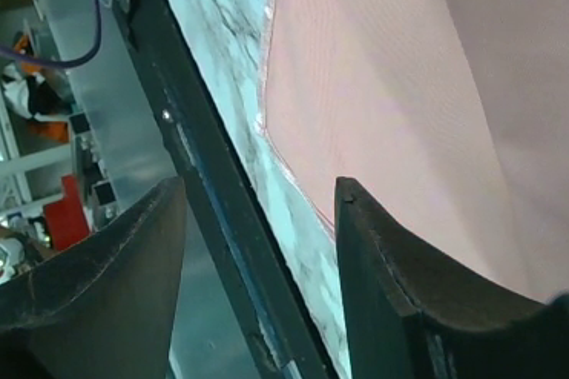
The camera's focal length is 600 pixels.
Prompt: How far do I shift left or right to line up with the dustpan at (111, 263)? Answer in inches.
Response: I don't see any dustpan in this image.

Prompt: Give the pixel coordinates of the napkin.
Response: (525, 16)

